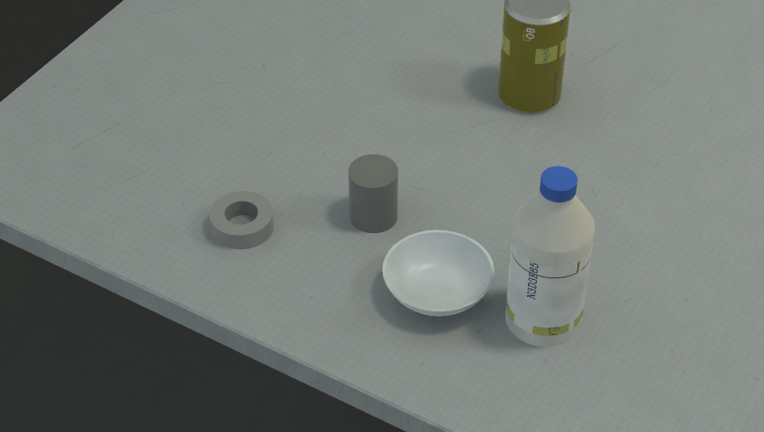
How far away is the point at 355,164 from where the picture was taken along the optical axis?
1.365m

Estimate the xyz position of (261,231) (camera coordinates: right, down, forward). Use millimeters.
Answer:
(-113, 15, 1364)

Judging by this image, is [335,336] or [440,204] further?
[440,204]

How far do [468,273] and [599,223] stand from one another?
0.488 feet

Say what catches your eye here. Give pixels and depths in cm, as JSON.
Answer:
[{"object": "bowl", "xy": [438, 272], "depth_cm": 134.1}]

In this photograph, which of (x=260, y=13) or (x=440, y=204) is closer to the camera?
(x=440, y=204)

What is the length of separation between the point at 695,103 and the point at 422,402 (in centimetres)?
49.3

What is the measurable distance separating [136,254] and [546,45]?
1.485 ft

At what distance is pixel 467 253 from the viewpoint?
4.394 ft

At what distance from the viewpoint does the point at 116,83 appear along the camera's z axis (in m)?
1.546

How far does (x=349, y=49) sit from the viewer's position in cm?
158.6

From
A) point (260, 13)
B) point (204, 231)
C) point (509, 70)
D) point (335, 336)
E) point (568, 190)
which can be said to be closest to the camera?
point (568, 190)

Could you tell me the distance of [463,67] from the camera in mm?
1563

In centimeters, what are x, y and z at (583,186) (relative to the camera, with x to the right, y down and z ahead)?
(19.9, -2.9, 142.9)

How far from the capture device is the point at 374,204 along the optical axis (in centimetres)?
135.7

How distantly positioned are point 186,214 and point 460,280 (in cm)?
27.8

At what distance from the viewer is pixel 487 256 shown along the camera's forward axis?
1.320 m

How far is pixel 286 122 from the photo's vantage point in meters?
1.499
